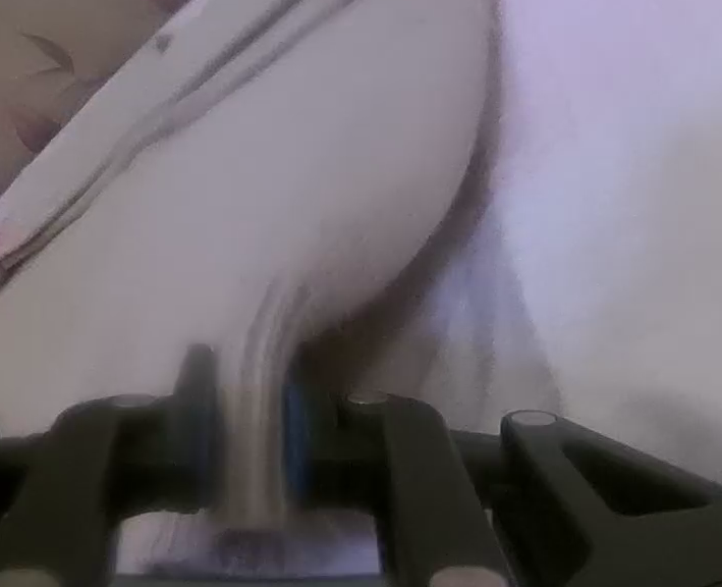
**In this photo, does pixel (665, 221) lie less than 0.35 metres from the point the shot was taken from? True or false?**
True.

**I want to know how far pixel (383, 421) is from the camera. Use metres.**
0.096 metres.

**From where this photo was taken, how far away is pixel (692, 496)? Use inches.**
2.9 inches.

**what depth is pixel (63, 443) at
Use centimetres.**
8.1 centimetres.

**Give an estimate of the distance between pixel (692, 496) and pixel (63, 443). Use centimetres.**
6.9 centimetres.

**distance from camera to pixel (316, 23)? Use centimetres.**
35.8 centimetres.

